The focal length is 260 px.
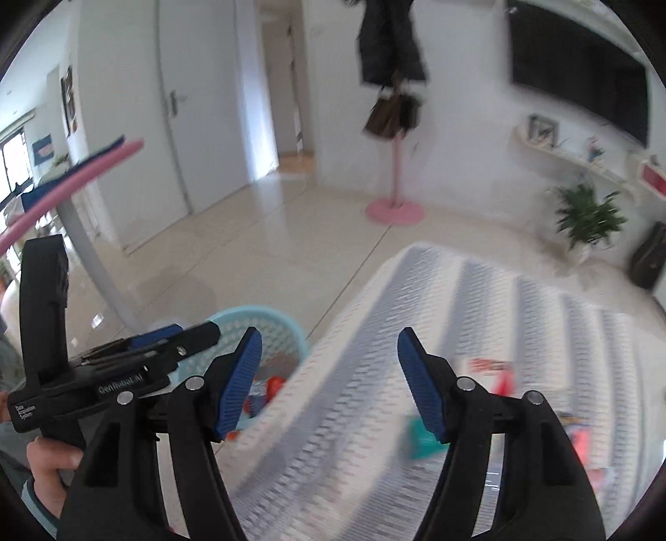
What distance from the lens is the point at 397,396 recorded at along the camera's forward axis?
11.56 inches

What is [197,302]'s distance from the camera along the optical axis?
1019 mm

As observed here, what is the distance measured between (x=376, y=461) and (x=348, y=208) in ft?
5.120

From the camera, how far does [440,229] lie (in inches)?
54.95

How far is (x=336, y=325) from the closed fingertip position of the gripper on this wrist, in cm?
28.8

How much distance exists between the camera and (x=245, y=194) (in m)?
2.043

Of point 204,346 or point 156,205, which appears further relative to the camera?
point 156,205

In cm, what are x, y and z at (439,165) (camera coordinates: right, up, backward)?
(68.9, 67.4, -145.2)

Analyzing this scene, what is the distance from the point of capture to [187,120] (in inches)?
57.62

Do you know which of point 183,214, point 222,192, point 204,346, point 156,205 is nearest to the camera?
point 204,346

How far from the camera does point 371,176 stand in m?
1.744

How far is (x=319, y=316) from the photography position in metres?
0.939

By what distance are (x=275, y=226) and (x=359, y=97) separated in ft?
3.381

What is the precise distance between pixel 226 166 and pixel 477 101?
6.495 ft

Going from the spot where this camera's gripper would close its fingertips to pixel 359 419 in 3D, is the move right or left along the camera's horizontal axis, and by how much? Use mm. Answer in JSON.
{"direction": "right", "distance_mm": 31}

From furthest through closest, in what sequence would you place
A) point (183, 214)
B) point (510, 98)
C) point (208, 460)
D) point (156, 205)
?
point (183, 214), point (156, 205), point (510, 98), point (208, 460)

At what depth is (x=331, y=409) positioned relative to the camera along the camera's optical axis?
287 mm

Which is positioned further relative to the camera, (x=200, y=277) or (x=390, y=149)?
(x=390, y=149)

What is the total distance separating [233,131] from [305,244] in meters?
1.416

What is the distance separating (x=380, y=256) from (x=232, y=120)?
1.771 meters

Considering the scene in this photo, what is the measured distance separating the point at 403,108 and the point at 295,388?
1.341 m

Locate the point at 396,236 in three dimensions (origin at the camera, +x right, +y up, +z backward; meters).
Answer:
(0.344, 0.182, -1.347)

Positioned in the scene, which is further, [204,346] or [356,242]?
[356,242]

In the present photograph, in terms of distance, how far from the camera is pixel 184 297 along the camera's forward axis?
105.2 cm

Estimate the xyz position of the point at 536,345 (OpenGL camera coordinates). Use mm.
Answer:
(342, -126, -316)

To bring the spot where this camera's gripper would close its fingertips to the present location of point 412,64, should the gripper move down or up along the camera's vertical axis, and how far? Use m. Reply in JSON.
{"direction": "up", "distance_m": 0.978}

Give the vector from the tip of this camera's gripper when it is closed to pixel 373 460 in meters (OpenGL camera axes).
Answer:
(0.045, -0.179, -0.100)
